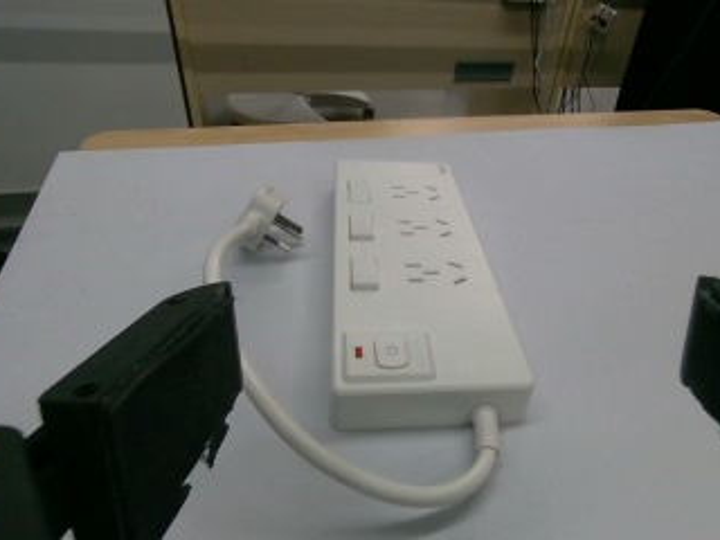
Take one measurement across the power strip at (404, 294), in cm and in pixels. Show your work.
Real size ≈ 8.4 cm
Edge pixels: (334, 294), (498, 294)
Size in pixels = 498 − 334 = 164 px
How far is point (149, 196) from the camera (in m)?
0.34
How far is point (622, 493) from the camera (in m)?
0.20
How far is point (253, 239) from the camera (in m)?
0.28
